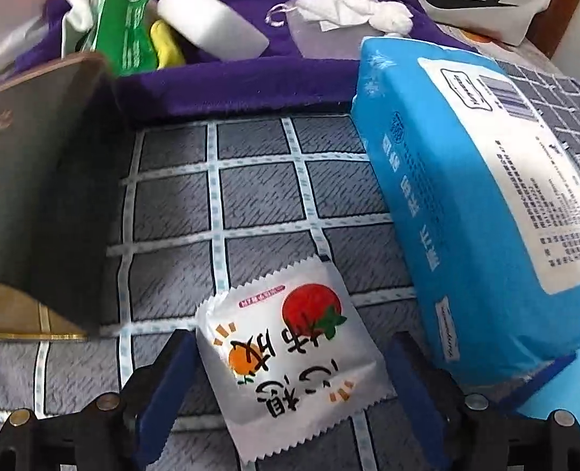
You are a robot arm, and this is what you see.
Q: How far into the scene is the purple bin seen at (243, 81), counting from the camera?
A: Roughly 6.2 in from the viewpoint.
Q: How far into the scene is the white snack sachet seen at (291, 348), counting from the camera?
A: Roughly 4.4 in from the viewpoint.
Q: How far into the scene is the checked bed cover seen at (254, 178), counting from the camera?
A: Roughly 6.2 in from the viewpoint.
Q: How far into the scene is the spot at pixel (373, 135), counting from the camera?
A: Roughly 6.1 in from the viewpoint.
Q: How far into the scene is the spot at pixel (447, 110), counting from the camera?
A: Roughly 4.3 in from the viewpoint.
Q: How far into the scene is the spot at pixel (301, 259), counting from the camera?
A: Roughly 5.3 in from the viewpoint.
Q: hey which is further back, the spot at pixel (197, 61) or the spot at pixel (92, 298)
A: It would be the spot at pixel (197, 61).
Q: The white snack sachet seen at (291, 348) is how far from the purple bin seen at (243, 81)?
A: I get 5.1 in.
